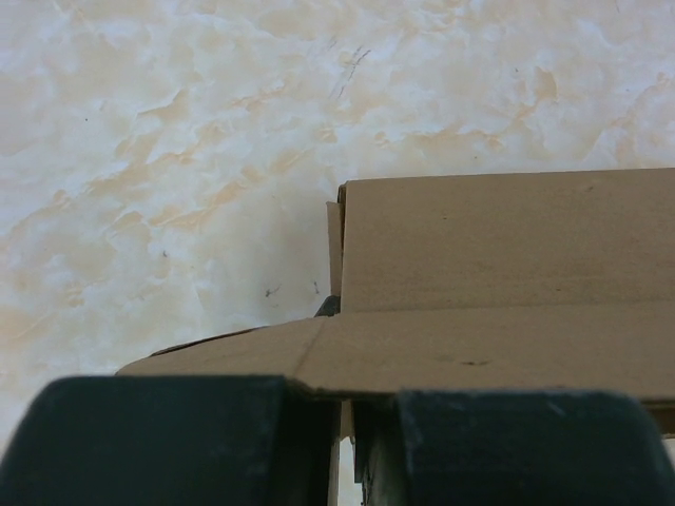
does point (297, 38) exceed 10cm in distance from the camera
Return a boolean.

True

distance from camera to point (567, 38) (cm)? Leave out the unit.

25.1

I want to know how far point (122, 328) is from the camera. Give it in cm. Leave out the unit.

19.4

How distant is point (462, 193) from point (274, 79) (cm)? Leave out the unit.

13.3

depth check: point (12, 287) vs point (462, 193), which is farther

point (12, 287)

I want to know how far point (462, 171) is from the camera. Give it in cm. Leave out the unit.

22.7

